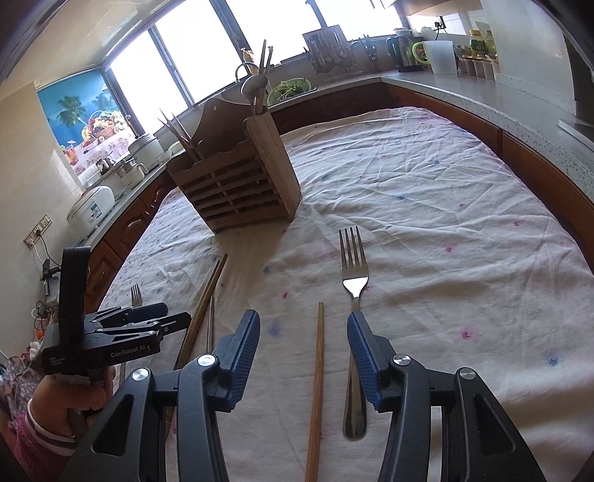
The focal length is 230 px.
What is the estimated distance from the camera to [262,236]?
0.968ft

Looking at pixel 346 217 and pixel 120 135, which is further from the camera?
pixel 120 135

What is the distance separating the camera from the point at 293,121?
1.150m

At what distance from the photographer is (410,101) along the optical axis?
2.218ft

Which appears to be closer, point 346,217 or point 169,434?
point 169,434

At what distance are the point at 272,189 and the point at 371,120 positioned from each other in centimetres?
35.0

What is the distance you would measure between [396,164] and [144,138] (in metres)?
1.928

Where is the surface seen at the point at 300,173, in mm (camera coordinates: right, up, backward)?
(6, 118, -394)

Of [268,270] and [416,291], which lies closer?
[416,291]

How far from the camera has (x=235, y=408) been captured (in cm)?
14.1

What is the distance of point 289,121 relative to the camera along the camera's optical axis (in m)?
1.146

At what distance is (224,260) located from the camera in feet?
0.945

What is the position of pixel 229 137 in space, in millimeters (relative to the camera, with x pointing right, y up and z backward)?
(-90, 139, -281)

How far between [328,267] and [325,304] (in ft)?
0.132

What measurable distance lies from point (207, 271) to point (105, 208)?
132.8cm

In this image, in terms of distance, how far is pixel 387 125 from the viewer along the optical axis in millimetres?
427

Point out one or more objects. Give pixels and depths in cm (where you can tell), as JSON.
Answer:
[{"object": "fork", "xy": [354, 299], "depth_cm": 17.9}, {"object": "wooden chopstick", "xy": [318, 374], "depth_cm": 14.3}, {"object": "rice cooker", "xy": [92, 212]}]

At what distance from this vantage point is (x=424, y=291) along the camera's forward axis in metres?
0.156
